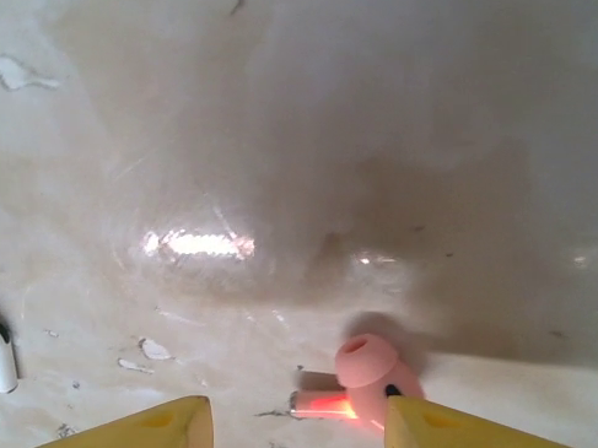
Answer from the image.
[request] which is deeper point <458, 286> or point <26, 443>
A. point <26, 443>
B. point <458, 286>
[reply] A. point <26, 443>
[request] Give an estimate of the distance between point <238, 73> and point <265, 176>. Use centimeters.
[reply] 2.0 centimetres
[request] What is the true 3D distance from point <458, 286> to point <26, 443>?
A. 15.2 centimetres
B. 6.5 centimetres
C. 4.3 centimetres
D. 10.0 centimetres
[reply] A. 15.2 centimetres
